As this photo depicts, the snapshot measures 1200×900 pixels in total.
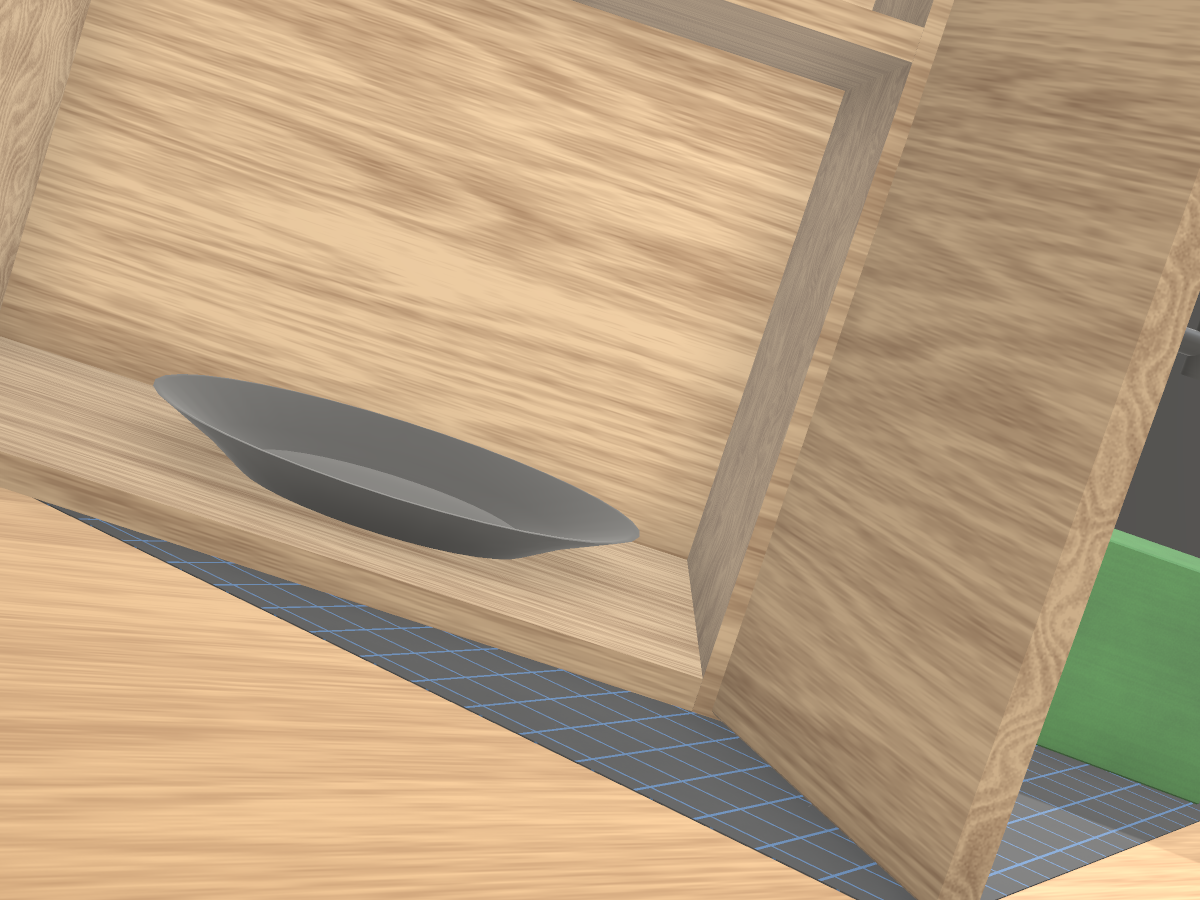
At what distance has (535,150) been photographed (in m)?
1.058

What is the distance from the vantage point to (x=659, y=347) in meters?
1.069

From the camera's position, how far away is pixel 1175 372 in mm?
4697

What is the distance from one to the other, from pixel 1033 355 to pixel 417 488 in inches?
15.43

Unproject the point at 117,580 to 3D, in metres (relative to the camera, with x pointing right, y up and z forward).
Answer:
(-0.162, -0.044, 0.744)

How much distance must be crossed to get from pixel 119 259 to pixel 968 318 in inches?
19.42

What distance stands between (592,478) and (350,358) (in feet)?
0.428

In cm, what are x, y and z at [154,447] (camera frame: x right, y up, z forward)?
(-18.5, 0.1, 92.2)

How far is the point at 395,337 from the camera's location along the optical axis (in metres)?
1.070

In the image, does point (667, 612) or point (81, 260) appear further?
point (81, 260)

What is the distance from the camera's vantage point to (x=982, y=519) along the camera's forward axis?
2.252ft

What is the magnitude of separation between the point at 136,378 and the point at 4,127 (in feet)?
0.487

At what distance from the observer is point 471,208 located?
3.485 ft

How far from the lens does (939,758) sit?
674mm

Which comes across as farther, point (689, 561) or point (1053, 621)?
point (689, 561)

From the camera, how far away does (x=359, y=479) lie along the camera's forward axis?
0.981 metres

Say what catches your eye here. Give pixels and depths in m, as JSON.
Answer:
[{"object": "plate", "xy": [393, 472], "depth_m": 1.023}]

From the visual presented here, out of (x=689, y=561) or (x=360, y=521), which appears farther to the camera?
(x=689, y=561)
